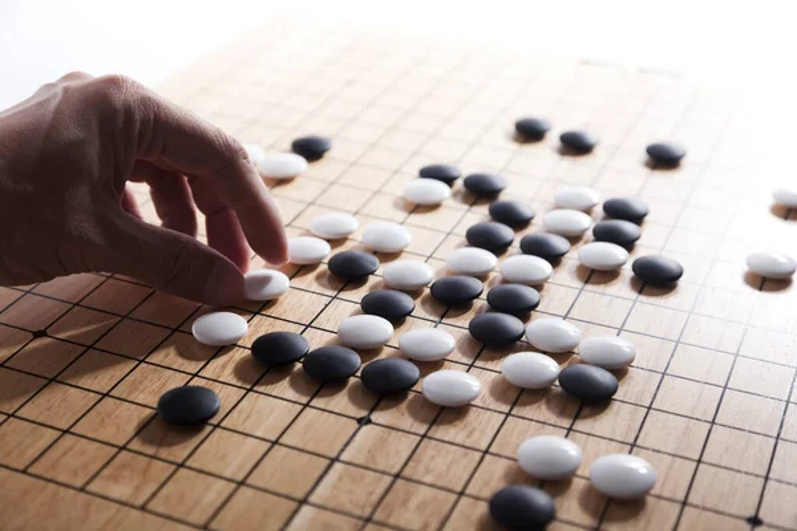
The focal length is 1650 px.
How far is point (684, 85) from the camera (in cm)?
85.9
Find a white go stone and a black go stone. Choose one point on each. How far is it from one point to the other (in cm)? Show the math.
White go stone: pixel (623, 475), depth ~ 55.0 cm
Black go stone: pixel (189, 405), depth ~ 58.1 cm
Offset across the image ~ 15.0 cm
Depth offset = 58.1 - 55.0 = 3.1 cm
Total distance = sqrt(offset across the image**2 + depth offset**2) = sqrt(15.0**2 + 3.1**2) = 15.3 cm
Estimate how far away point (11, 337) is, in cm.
63.3
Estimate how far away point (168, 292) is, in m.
0.642
